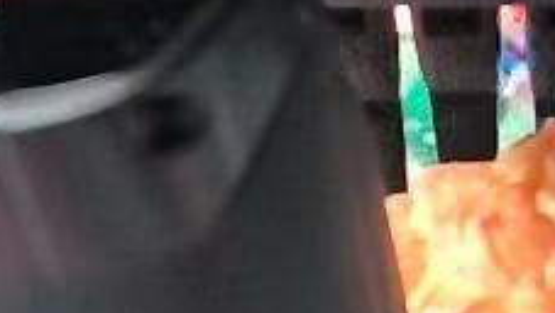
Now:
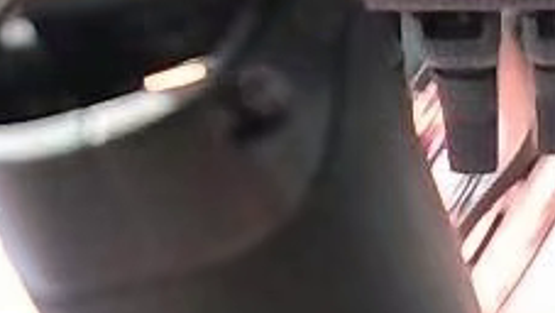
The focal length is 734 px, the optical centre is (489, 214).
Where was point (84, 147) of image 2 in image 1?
moved
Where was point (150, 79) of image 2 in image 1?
moved
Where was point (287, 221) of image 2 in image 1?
on the gripper
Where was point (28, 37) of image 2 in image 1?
on the gripper
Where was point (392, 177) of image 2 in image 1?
on the gripper
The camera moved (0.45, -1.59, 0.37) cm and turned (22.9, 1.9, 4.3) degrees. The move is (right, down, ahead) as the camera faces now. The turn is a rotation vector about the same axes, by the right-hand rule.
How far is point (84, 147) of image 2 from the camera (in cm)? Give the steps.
In image 1: it moved, so can't triangulate
Depth ≈ 5.0 cm
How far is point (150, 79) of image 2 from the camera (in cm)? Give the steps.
In image 1: it moved, so can't triangulate
Depth ≈ 5.2 cm
